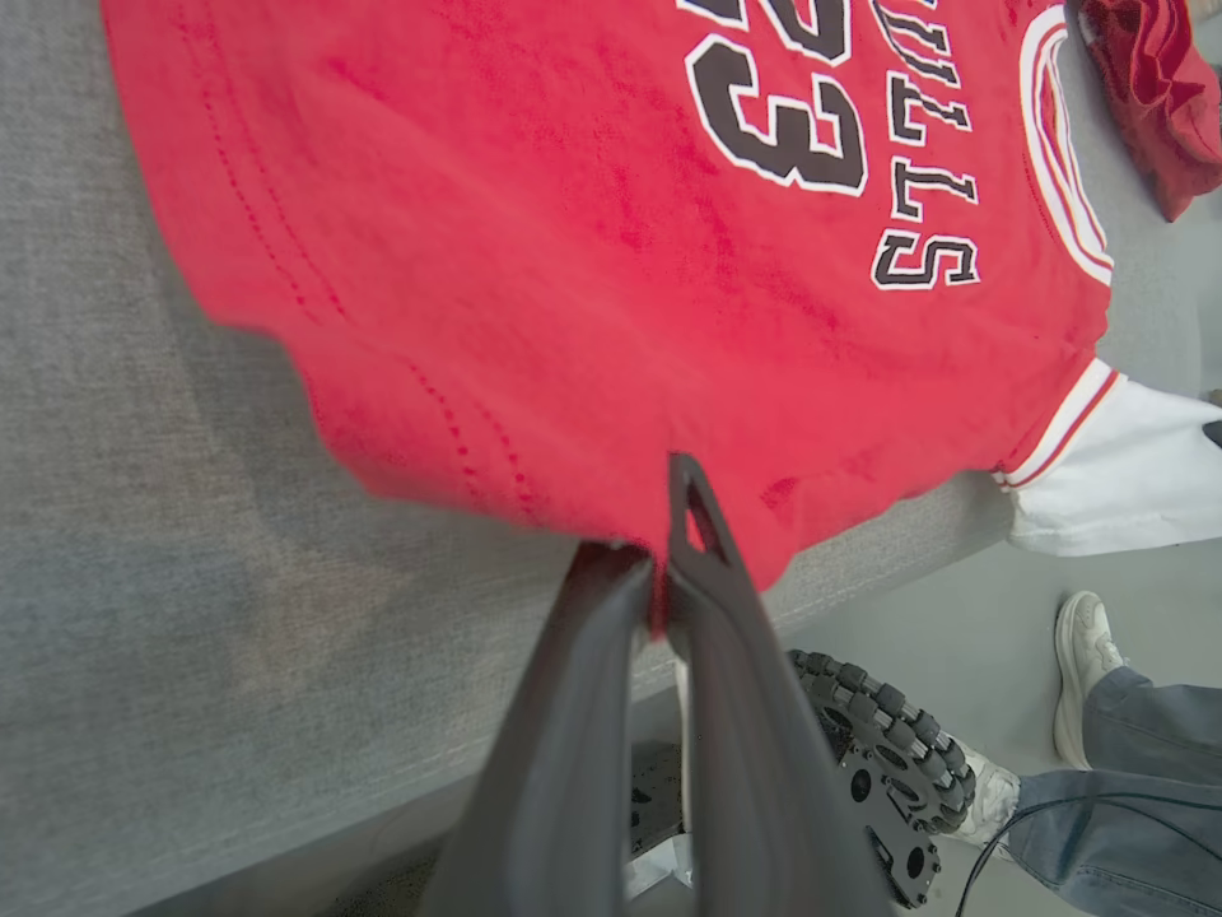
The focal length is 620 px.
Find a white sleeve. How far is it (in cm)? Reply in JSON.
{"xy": [1125, 485], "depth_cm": 27.3}
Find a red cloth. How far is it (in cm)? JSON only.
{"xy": [1160, 78], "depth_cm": 33.6}
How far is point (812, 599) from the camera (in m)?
0.227
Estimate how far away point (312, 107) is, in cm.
12.2
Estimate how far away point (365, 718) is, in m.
0.140
